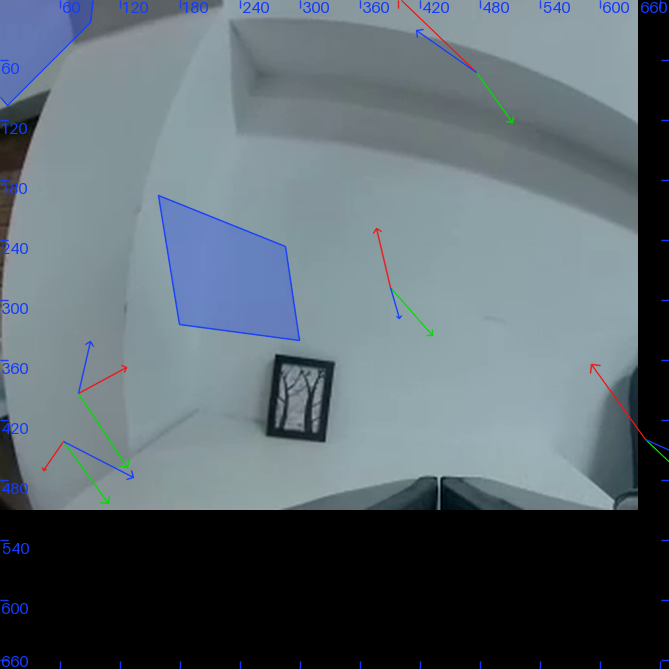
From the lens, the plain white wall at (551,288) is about 46.7 centimetres away.
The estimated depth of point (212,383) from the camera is 57.3 centimetres.
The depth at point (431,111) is 57.5 centimetres.
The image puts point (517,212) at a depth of 50.9 centimetres.
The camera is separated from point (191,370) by 56.0 centimetres.
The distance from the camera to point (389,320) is 52.5 centimetres.
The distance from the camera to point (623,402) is 37.3 centimetres.
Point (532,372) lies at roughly 44.6 centimetres from the camera.
